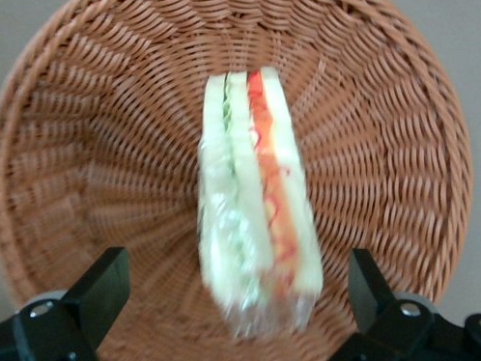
> Check whether the width of the sandwich is under 4 centimetres. Return a boolean.
False
> how long the sandwich is, in cm? Roughly is fine. Spell it out.
Fifteen centimetres.
> Estimate how far from the lens the basket is. Use cm. Roughly is fine. Spell it out.
Twenty-five centimetres.
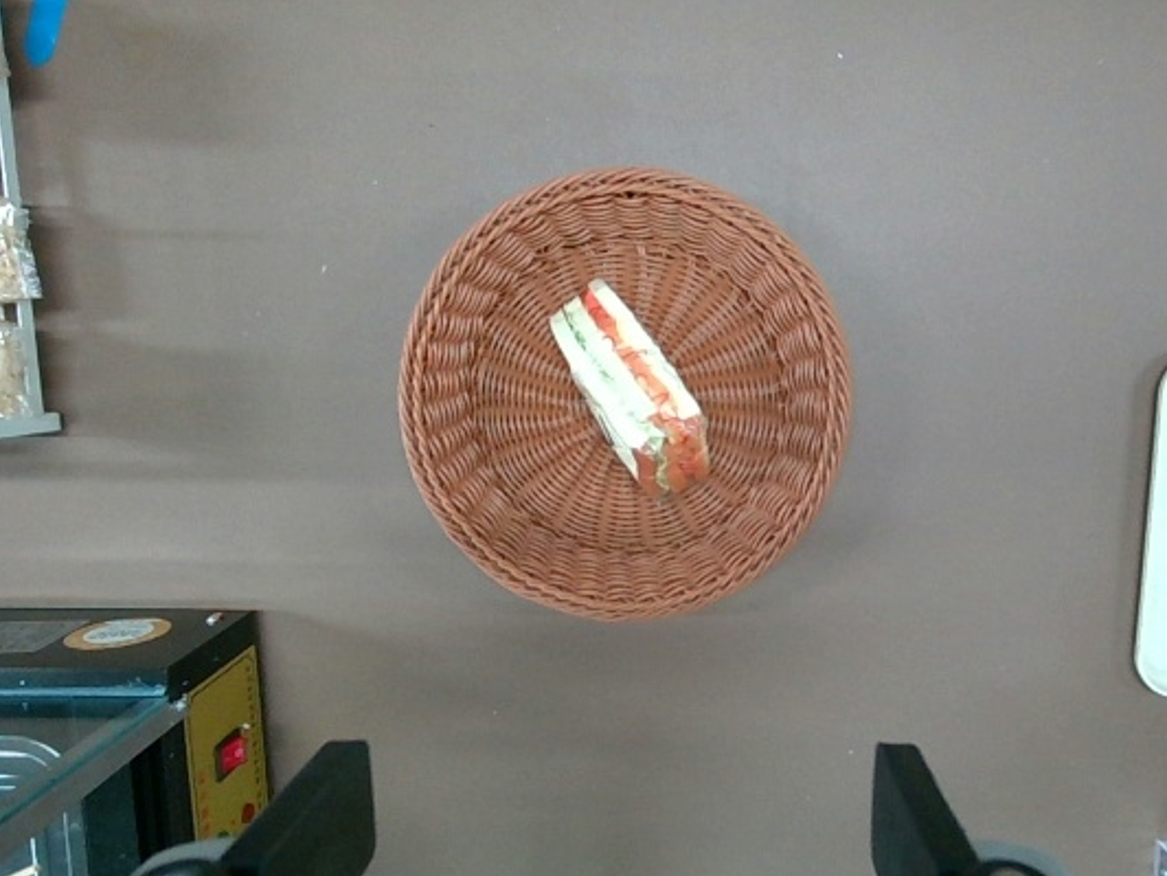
> Check whether the width of the reddish-brown wicker basket is under 50 centimetres. Return a boolean.
True
> Estimate how far from the lens the reddish-brown wicker basket is. Use cm. Roughly is fine. Spell it out.
Fifty-nine centimetres.
